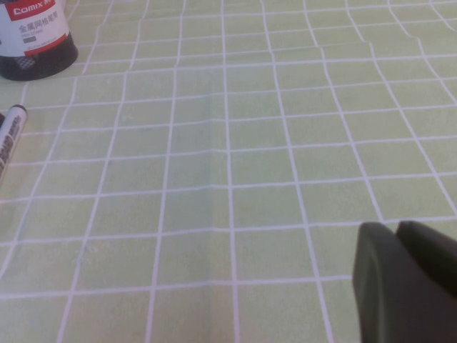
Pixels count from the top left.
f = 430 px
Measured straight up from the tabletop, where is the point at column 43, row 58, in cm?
about 2.1 centimetres

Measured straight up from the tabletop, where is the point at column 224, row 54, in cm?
about 0.0 centimetres

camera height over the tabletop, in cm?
about 21.9 centimetres

